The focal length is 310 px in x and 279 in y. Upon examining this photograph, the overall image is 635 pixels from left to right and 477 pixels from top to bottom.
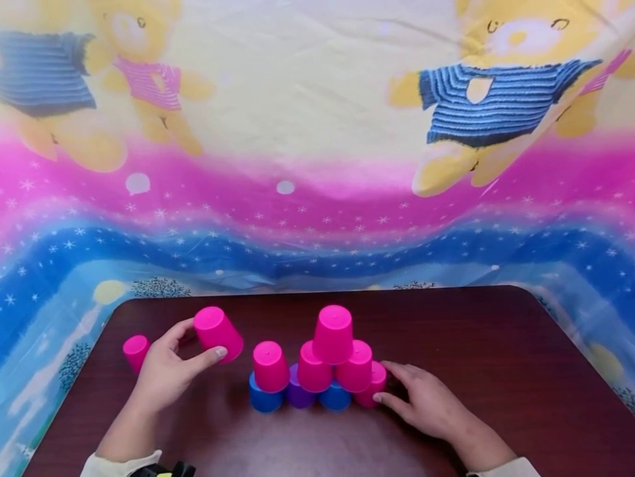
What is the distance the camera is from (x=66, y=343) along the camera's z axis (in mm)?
540

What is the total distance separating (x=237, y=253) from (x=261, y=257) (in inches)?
2.28

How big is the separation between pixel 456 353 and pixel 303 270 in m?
0.366

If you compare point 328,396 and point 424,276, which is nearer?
point 328,396

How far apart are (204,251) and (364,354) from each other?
378 millimetres

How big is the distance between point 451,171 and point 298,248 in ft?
0.938

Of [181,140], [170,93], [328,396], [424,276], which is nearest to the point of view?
[170,93]

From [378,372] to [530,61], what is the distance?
0.520 m

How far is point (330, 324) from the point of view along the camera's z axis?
0.404 meters

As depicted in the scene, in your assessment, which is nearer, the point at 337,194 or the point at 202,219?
the point at 337,194

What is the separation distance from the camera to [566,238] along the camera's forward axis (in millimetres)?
704

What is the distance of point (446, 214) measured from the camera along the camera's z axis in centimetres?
56.4

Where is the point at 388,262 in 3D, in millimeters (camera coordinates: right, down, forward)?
(147, 55, 668)

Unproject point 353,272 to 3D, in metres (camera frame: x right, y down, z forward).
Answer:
(0.075, 0.081, 0.674)

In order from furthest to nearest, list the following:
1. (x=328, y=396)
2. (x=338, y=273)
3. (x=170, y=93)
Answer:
(x=338, y=273) → (x=328, y=396) → (x=170, y=93)

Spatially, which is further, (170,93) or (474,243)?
(474,243)

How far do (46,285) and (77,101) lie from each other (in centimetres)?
36.1

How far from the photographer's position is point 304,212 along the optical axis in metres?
0.509

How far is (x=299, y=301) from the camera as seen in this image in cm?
81.2

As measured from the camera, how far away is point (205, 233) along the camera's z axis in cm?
60.0

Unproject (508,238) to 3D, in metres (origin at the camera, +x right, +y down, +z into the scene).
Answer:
(0.395, 0.001, 0.690)

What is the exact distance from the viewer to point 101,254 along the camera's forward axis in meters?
0.612

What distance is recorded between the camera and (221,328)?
0.423 metres
